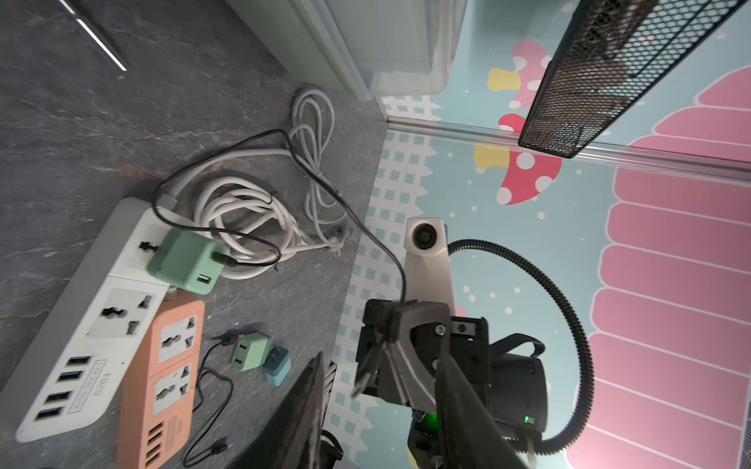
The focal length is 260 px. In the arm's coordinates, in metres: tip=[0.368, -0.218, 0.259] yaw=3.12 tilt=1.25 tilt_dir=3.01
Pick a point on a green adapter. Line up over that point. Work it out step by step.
Green adapter: pixel (184, 266)
Going straight down, the gripper lands at: (3, 244)
Error right in the image ≈ 0.051 m
Error up in the image ≈ -0.040 m
Image right, in the arm's axes = (cos(yaw), sin(yaw)) = (cos(3.12), sin(3.12)) = (-1.000, 0.022)
Image up, in the arm's axes = (-sin(yaw), cos(yaw)) = (-0.022, -1.000)
Move = error right × image right + error up × image up = 0.051 × (-1.000, 0.022) + (-0.040) × (-0.022, -1.000) = (-0.050, 0.041) m
Goal = tip + move = (0.368, -0.218) + (-0.050, 0.041) = (0.318, -0.177) m
Distance to move = √((-0.050)² + 0.041²) = 0.065 m
Lined up already (within 0.02 m)? 0.065 ≥ 0.02, so no
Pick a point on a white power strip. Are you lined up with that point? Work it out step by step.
White power strip: pixel (123, 290)
Going straight down, the gripper lands at: (3, 244)
Error right in the image ≈ 0.024 m
Error up in the image ≈ -0.050 m
Image right, in the arm's axes = (cos(yaw), sin(yaw)) = (cos(3.12), sin(3.12)) = (-1.000, 0.022)
Image up, in the arm's axes = (-sin(yaw), cos(yaw)) = (-0.022, -1.000)
Move = error right × image right + error up × image up = 0.024 × (-1.000, 0.022) + (-0.050) × (-0.022, -1.000) = (-0.023, 0.051) m
Goal = tip + move = (0.368, -0.218) + (-0.023, 0.051) = (0.345, -0.167) m
Distance to move = √((-0.023)² + 0.051²) = 0.056 m
Lined up (within 0.02 m)? 0.056 ≥ 0.02, so no
